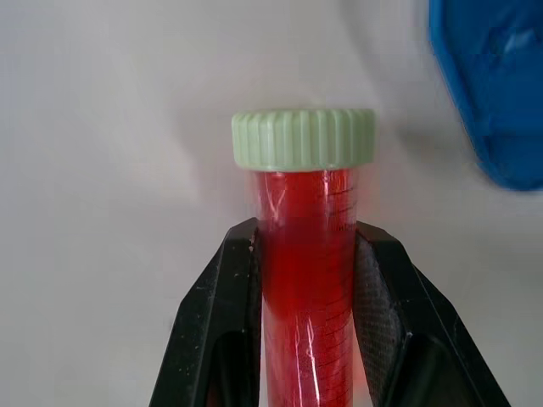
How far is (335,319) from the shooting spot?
0.09 metres

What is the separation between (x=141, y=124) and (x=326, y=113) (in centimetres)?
5.3

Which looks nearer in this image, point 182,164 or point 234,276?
point 234,276

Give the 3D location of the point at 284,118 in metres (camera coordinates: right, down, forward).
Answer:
(0.003, -0.020, 0.078)

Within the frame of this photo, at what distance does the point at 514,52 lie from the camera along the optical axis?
9.4 cm

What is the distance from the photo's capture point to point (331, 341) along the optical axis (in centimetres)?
9.2

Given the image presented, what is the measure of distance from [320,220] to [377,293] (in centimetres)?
2.1

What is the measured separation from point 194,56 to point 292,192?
4.7cm

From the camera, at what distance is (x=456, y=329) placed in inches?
2.42

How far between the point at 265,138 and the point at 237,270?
0.03 meters

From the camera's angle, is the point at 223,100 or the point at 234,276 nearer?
the point at 234,276

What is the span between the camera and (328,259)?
8.2 centimetres

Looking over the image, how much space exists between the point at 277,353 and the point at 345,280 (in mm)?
31

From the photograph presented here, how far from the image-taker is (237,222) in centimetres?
9.4

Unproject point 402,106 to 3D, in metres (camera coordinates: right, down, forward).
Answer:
(0.038, -0.028, 0.096)

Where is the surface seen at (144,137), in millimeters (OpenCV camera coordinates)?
(-37, -19, 97)

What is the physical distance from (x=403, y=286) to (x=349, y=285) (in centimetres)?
2.4

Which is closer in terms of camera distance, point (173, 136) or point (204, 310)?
point (204, 310)

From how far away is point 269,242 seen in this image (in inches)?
3.41

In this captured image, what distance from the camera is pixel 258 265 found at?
0.08m

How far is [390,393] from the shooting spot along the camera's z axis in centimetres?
6.4
